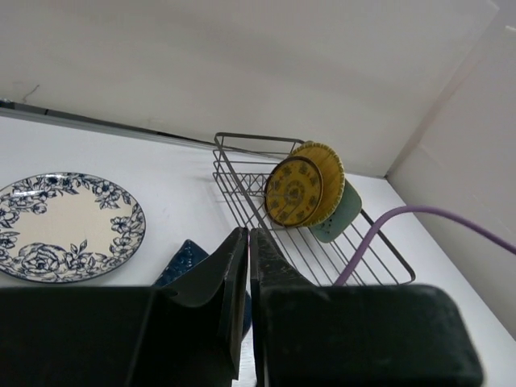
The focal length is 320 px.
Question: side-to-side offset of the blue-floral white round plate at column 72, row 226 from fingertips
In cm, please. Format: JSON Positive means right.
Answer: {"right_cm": -28.0}

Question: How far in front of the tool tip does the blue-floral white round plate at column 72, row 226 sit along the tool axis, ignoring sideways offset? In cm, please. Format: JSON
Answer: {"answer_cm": 18.7}

